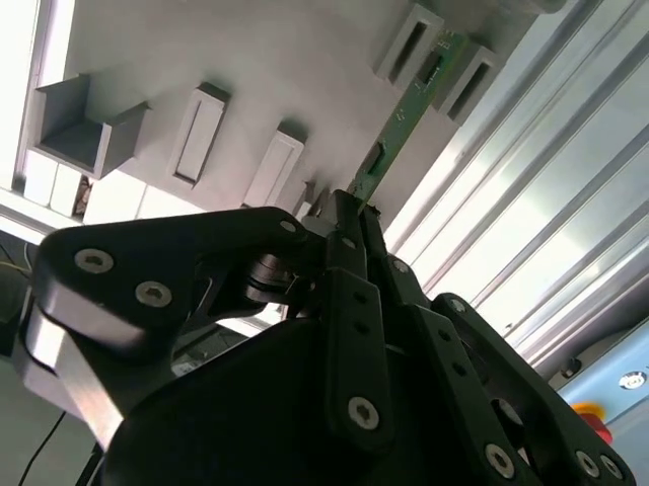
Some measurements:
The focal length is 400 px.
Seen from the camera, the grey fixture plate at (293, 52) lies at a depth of 8.1 inches.
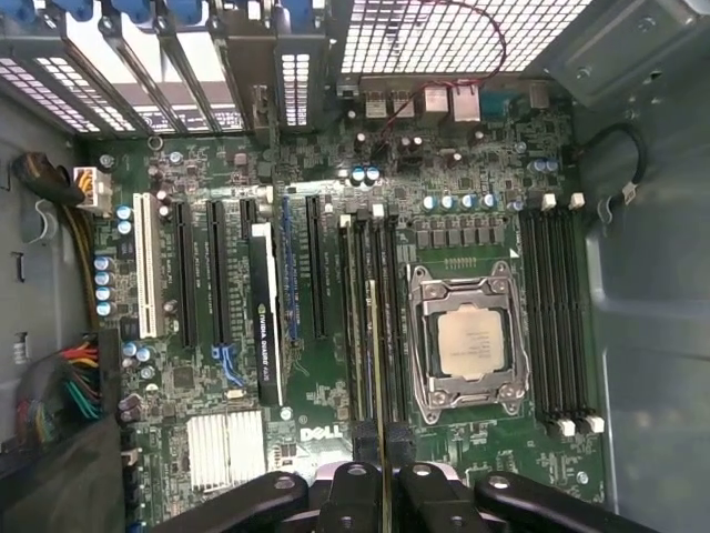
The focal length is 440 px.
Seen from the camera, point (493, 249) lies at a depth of 11.7 inches.
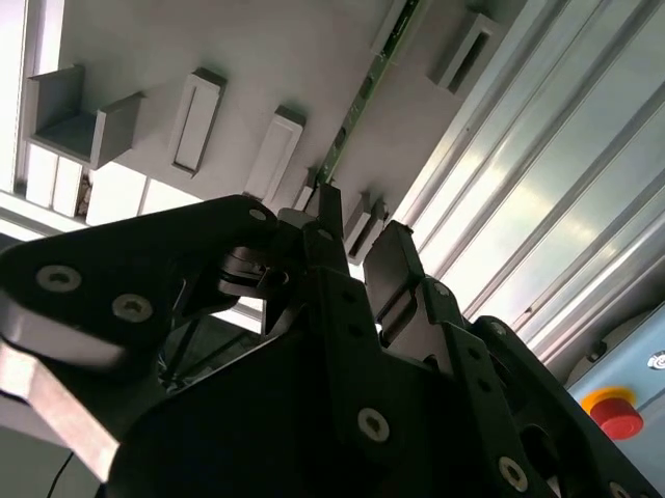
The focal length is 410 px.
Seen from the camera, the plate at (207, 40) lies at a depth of 8.3 inches.
